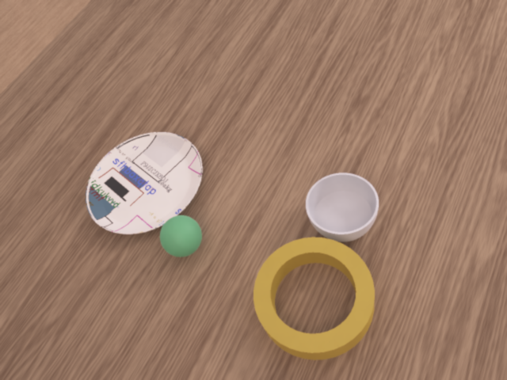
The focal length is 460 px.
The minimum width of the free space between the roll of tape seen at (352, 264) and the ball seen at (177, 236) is 7.3 cm.
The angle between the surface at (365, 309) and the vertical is 90°.
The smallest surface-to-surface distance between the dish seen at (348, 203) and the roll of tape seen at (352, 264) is 0.5 cm.
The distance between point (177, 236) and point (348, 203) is 17.8 cm.
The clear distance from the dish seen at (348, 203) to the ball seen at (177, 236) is 11.0 cm.
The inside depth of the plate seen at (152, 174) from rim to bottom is 0.9 cm.
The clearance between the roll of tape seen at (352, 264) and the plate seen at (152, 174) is 11.9 cm.
